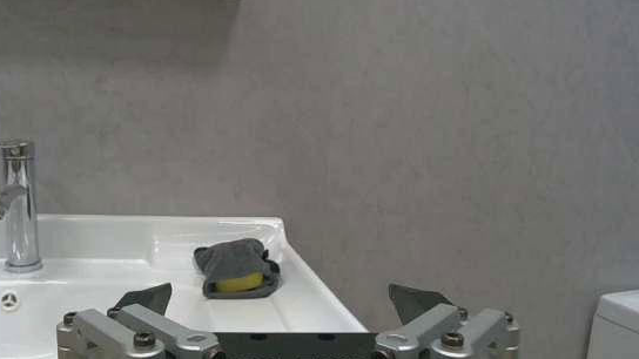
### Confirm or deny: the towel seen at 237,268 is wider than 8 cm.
Yes

